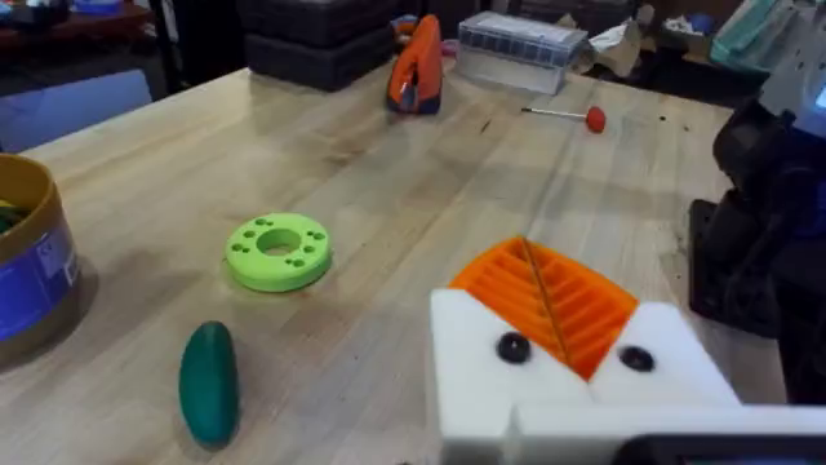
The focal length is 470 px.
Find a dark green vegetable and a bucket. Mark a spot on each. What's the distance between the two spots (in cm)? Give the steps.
Dark green vegetable: pixel (208, 382), depth ≈ 28.5 cm
Bucket: pixel (39, 260), depth ≈ 29.8 cm
Difference in the image plane ≈ 13.5 cm
Depth difference = 29.8 − 28.5 = 1.3 cm
Total distance = √(difference in the image plane² + depth difference²) = √(13.5² + 1.3²) = 13.6 cm
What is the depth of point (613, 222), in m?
0.511
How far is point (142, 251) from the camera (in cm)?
41.6
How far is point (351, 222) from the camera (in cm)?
47.4
